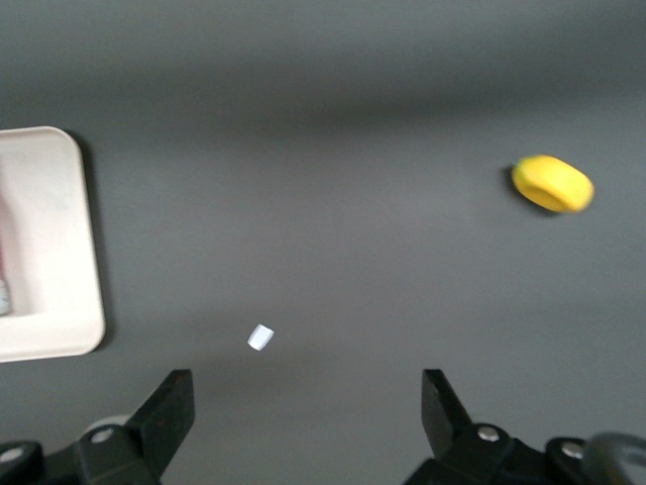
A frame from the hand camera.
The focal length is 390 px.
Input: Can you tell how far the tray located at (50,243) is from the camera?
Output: Approximately 0.458 metres.
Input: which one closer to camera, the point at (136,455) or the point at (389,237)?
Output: The point at (136,455).
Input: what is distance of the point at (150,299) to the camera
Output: Approximately 0.463 metres.
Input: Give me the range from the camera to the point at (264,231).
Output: Approximately 0.462 metres.
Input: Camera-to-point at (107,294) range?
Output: Approximately 0.462 metres.
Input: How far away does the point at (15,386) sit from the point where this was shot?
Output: Approximately 0.466 metres.
